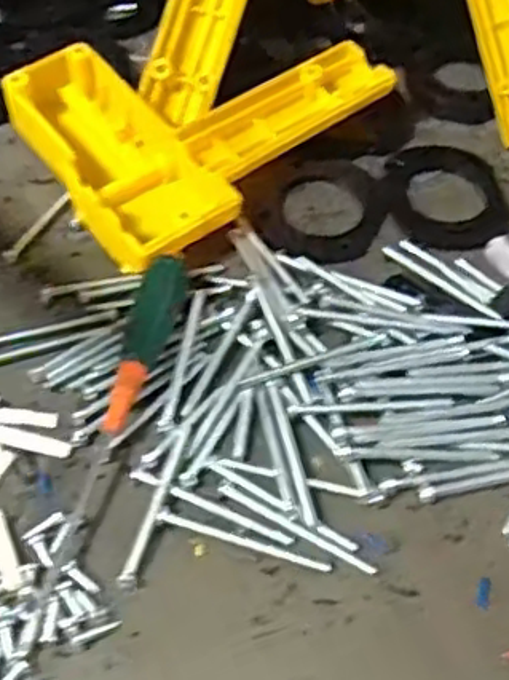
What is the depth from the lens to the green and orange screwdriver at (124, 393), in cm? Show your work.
Opposite edges: (175, 257), (57, 566)
True span parallel to the image plane ≈ 11.4 cm
Span in pixels = √((175 - 57)² + (566 - 257)²) = 331 px
Focal length ≈ 900 px
Distance from the camera = focal length · true span / span in pixels = 900 · 11.4 / 331 = 31.0 cm
